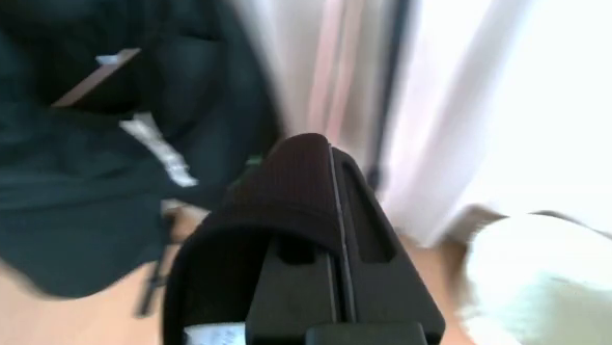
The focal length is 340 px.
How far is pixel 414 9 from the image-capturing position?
442 mm

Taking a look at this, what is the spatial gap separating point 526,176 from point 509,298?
1.464 feet

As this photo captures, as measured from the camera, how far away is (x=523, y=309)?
1008mm

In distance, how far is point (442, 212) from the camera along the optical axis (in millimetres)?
964

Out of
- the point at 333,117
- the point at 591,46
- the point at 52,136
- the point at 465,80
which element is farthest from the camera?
the point at 333,117

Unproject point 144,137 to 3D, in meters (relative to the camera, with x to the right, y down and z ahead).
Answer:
(-0.210, -0.045, 0.433)

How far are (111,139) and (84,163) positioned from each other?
0.149ft

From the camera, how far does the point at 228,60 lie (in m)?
0.536

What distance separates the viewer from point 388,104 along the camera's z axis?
58.0cm

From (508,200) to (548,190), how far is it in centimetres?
10.5

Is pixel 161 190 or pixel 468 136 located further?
pixel 468 136

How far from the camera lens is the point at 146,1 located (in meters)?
0.402

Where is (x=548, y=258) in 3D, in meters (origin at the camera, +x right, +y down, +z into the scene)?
(0.731, 0.258, 1.019)

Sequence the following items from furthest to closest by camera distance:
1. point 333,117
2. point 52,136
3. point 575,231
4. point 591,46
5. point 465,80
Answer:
point 575,231
point 333,117
point 465,80
point 591,46
point 52,136

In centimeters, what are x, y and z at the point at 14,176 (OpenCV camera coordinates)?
(-32.8, 0.4, 36.7)

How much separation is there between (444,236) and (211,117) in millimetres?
983

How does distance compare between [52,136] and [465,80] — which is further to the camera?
[465,80]

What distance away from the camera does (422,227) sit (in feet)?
3.619

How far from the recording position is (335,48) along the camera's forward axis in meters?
0.595

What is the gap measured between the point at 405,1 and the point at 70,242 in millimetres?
560

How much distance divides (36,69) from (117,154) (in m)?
0.124

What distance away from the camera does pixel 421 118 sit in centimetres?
71.1

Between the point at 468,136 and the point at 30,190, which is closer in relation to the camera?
the point at 30,190
